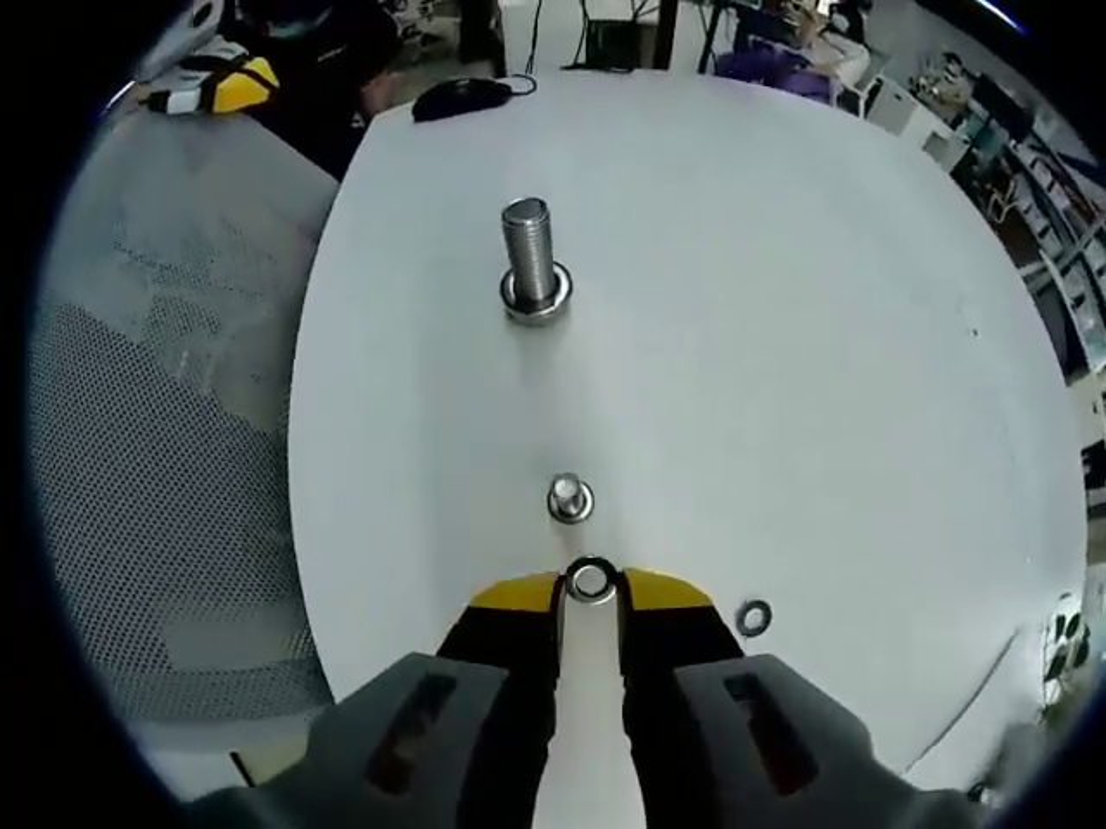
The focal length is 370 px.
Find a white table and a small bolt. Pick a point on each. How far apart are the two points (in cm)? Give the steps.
White table: pixel (776, 311), depth ≈ 19.5 cm
Small bolt: pixel (569, 501), depth ≈ 15.1 cm
Gap in the image plane ≈ 16.1 cm
Depth gap = 19.5 − 15.1 = 4.4 cm
Straight-line distance = √(gap in the image plane² + depth gap²) = √(16.1² + 4.4²) = 16.7 cm
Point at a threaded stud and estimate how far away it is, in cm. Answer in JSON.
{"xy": [533, 259], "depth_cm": 14.7}
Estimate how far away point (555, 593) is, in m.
0.090
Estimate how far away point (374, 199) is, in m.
0.235
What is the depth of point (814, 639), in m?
0.133
